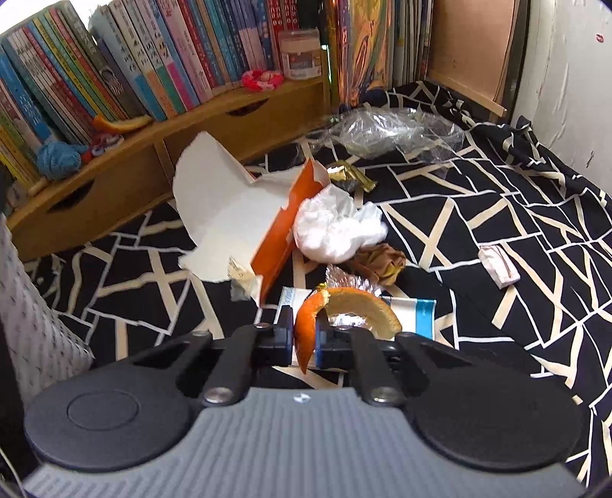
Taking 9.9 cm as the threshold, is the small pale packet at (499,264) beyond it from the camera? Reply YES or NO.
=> YES.
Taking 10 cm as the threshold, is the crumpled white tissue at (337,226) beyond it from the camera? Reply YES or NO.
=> YES.
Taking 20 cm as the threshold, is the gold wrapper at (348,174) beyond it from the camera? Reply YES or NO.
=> YES.
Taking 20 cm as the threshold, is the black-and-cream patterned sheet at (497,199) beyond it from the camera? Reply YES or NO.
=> YES.
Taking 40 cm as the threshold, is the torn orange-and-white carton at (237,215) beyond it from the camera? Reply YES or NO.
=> NO.
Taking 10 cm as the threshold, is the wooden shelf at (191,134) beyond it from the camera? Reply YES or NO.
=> YES.
